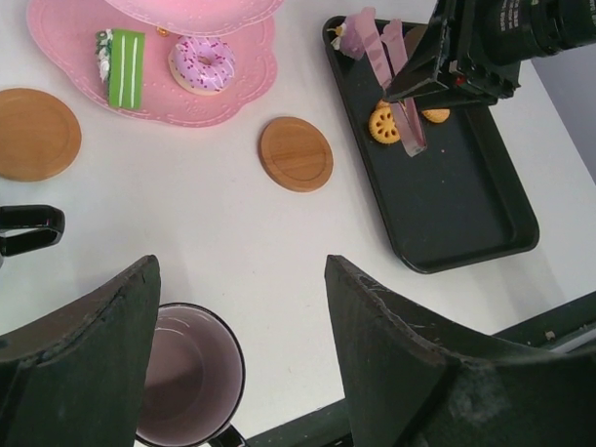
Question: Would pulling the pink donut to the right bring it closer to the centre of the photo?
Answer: yes

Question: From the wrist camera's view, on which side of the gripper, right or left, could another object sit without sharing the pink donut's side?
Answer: right

